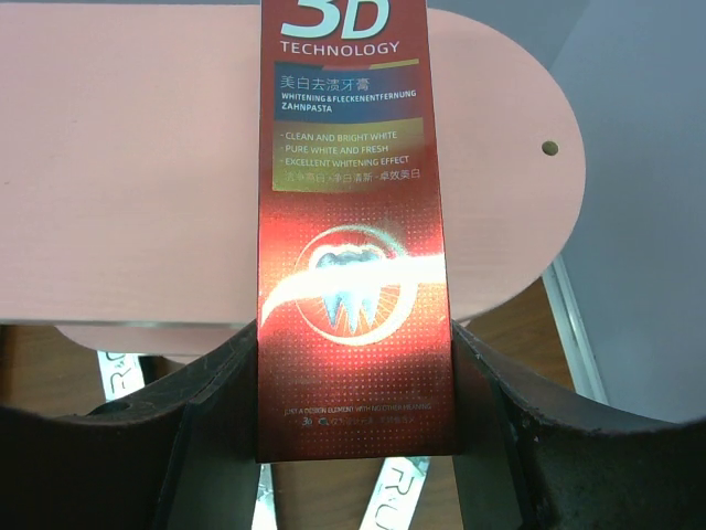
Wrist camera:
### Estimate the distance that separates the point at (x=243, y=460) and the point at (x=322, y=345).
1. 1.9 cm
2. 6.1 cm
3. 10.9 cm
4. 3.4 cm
4. 3.4 cm

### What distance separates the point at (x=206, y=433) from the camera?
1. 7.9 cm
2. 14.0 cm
1. 7.9 cm

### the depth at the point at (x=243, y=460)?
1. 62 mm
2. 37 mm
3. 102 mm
3. 102 mm

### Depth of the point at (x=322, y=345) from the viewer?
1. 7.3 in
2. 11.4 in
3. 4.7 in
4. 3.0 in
3. 4.7 in

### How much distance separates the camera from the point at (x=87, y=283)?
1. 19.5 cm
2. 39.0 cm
1. 19.5 cm

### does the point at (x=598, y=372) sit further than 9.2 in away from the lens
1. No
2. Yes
2. Yes

